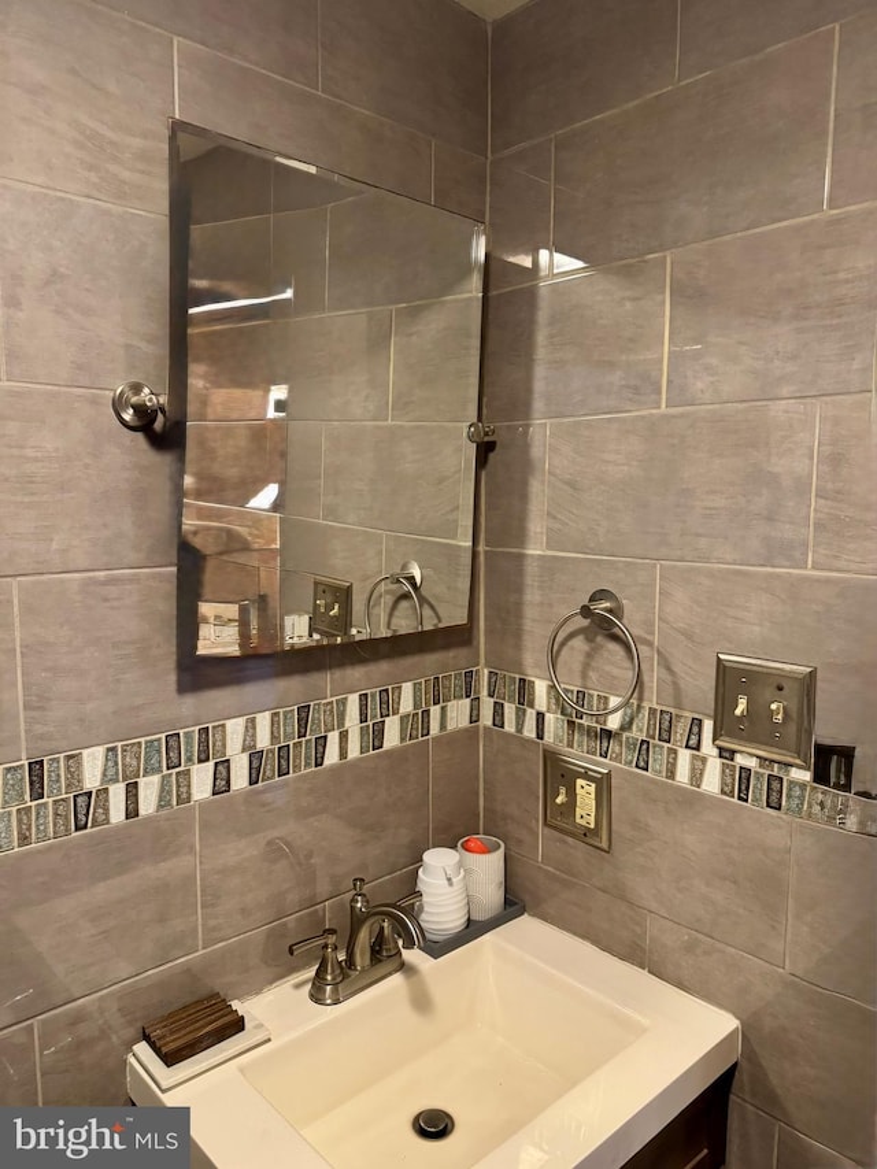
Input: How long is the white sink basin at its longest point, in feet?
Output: Maybe 2 feet.
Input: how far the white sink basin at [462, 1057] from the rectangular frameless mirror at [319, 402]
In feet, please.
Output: Looks like 3 feet.
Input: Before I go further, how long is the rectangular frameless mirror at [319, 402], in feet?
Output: That's around 2 feet.
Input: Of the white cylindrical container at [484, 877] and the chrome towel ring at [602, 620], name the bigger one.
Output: The chrome towel ring is the bigger object.
